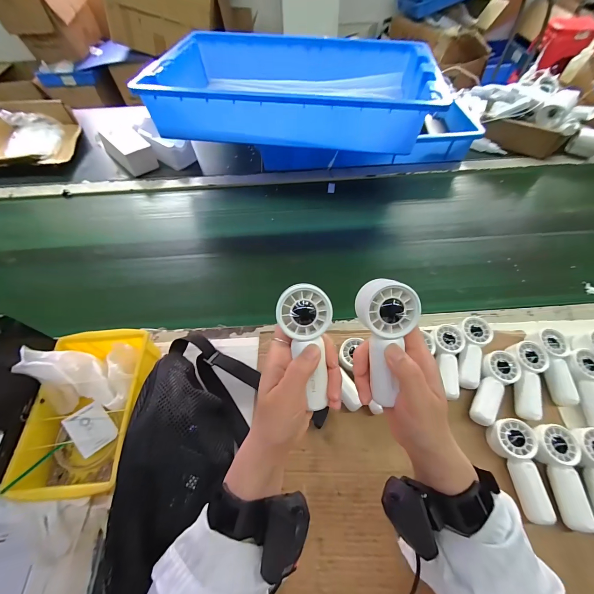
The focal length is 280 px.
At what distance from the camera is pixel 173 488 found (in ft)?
0.960

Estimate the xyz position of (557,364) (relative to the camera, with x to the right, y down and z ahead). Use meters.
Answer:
(0.387, 0.101, 0.412)

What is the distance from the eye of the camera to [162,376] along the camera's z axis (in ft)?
1.153

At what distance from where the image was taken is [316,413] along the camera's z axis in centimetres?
39.5

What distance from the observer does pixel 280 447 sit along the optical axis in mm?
243

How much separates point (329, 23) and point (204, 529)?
2.569m

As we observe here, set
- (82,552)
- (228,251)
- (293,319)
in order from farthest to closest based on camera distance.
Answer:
(228,251), (82,552), (293,319)

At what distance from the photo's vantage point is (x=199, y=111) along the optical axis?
0.598 m

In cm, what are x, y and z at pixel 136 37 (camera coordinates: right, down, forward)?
(-97.1, -157.3, 168.4)

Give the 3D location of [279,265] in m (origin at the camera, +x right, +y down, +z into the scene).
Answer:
(-0.039, -0.070, 0.626)

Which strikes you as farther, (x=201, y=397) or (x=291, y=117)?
(x=291, y=117)

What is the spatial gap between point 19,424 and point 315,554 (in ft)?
1.284

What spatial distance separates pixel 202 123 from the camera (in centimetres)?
61.9

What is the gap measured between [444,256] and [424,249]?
4.1cm

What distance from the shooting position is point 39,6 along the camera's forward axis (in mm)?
1613

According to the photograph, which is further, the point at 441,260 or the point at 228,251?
the point at 228,251

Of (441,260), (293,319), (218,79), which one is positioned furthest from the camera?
(218,79)

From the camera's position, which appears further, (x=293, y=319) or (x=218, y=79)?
(x=218, y=79)

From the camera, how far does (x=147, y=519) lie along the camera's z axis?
274 millimetres

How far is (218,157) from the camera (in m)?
0.789

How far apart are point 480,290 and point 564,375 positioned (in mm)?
176

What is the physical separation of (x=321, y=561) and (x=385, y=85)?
1064 millimetres

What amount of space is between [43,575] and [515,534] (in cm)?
49.9
